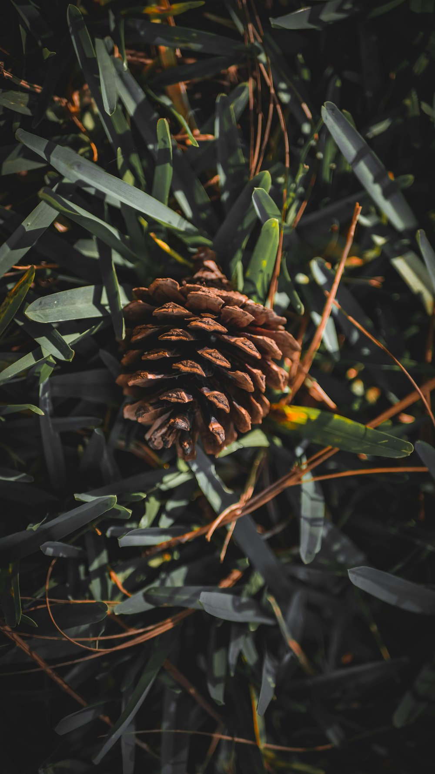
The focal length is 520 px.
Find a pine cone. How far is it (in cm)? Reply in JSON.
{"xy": [200, 360], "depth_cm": 19.6}
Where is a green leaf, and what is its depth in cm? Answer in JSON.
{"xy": [105, 183], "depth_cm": 19.9}
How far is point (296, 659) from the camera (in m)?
0.245
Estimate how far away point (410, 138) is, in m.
0.242
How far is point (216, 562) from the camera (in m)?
0.241
